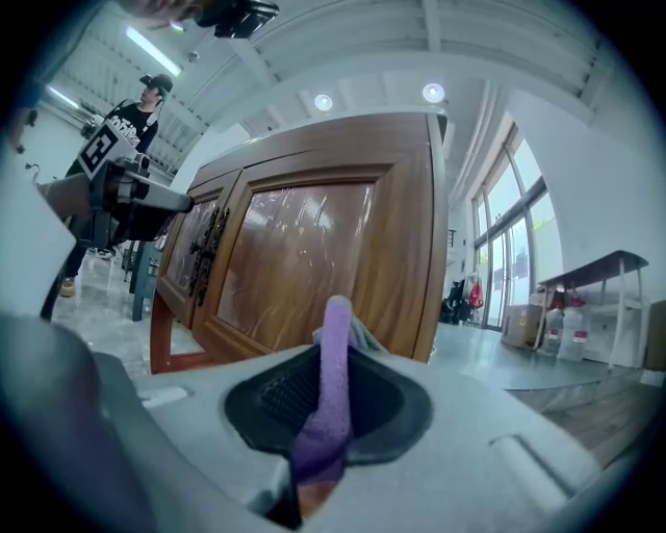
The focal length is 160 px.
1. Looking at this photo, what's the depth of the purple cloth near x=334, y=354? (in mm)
85 millimeters.
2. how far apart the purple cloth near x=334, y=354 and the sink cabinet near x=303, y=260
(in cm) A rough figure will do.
~9 centimeters
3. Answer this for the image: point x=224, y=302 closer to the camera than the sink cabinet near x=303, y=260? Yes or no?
no
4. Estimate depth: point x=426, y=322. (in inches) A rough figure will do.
Point x=426, y=322 sits about 4 inches away.
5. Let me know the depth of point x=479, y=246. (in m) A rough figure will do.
That's 3.85 meters.
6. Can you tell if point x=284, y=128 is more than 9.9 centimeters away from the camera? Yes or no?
yes
